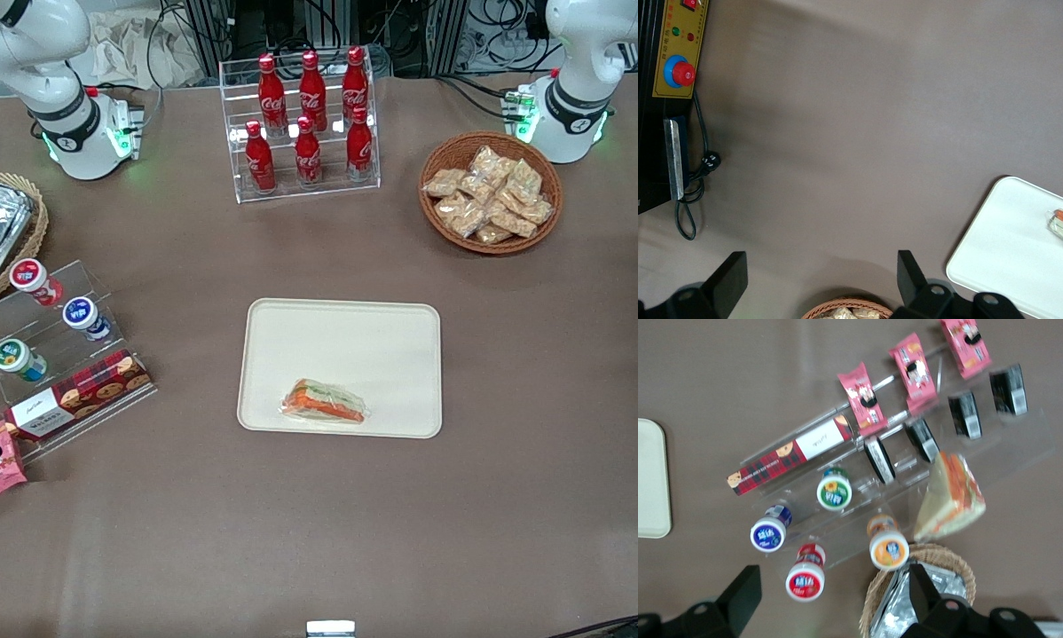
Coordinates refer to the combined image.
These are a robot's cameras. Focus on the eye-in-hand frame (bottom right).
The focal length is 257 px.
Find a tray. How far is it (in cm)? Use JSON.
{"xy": [652, 479], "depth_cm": 55.6}
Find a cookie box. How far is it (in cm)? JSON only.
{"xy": [787, 455], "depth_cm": 44.1}
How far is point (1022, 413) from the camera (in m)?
0.409
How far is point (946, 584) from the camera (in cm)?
56.2
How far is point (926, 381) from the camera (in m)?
0.464
